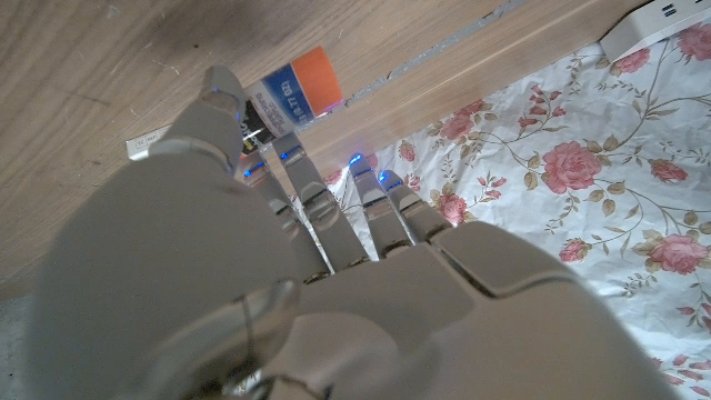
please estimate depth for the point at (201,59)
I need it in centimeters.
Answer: About 18.0 centimeters.
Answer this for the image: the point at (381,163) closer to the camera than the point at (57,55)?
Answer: no
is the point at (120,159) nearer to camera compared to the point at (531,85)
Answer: yes
